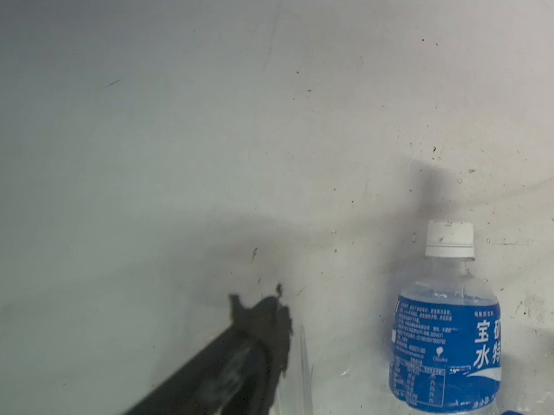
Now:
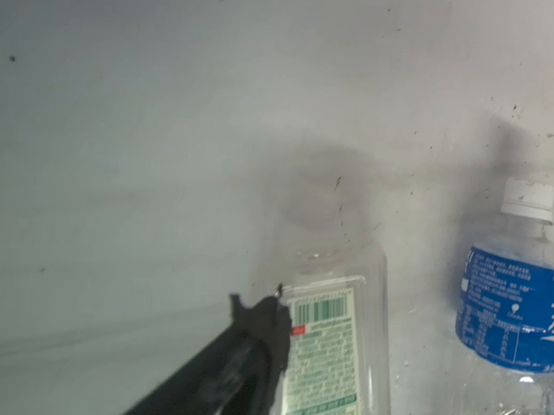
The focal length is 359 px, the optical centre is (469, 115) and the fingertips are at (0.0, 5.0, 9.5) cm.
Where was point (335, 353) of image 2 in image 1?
out of view
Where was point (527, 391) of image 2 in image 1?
out of view
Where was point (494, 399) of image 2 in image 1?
out of view
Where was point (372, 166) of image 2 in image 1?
[291, 230]
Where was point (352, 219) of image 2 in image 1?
[273, 289]
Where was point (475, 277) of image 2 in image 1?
[401, 327]
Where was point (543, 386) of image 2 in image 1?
out of view
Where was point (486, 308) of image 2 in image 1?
[413, 356]
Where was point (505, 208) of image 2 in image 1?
[428, 252]
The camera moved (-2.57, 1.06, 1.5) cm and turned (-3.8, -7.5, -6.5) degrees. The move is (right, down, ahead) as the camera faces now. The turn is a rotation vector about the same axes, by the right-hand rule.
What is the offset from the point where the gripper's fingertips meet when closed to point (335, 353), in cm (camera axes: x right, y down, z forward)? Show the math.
Same point in image 1: out of view, so can't triangulate
Estimated depth ≈ 14.8 cm
Right of the camera ≈ -5.5 cm
Down from the camera ≈ 9.2 cm
Offset = (right, down, depth) - fingertips = (-5.5, 9.2, 14.8) - (0.0, 5.0, 9.5) = (-5.5, 4.2, 5.3) cm
Between the fingers? no
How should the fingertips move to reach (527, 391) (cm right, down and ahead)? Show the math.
Same point in image 1: out of view, so can't triangulate
Estimated depth ≈ 17.8 cm
Right of the camera ≈ 2.9 cm
Down from the camera ≈ 12.9 cm
Offset = (right, down, depth) - fingertips = (2.9, 12.9, 17.8) - (0.0, 5.0, 9.5) = (2.9, 7.9, 8.3) cm
Between the fingers? no
